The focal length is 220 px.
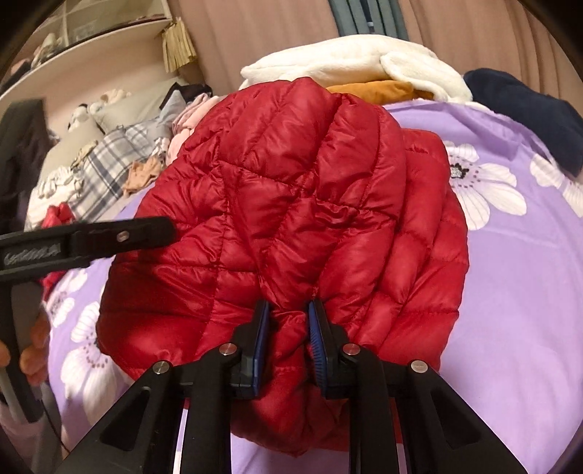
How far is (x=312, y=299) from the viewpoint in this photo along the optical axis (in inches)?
4.42

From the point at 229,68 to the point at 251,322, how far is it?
1589 millimetres

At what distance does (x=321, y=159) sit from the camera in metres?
0.104

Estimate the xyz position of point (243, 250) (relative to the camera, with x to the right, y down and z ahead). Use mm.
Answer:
(-25, 0, 117)

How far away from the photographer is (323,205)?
105mm

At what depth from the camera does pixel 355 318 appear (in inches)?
4.10

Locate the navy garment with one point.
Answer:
(528, 109)

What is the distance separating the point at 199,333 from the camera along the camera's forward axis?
10.9 cm

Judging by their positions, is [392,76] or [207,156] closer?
[207,156]

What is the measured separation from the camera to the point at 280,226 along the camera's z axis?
11.1 cm

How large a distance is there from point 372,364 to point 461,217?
0.402ft

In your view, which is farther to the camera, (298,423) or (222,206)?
(222,206)

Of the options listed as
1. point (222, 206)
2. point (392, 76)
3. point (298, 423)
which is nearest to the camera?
point (298, 423)

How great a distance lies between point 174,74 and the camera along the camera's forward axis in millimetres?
1090

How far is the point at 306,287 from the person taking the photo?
0.111m

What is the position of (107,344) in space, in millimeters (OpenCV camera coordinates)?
(-112, 57, 94)

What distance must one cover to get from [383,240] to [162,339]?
5.00 inches
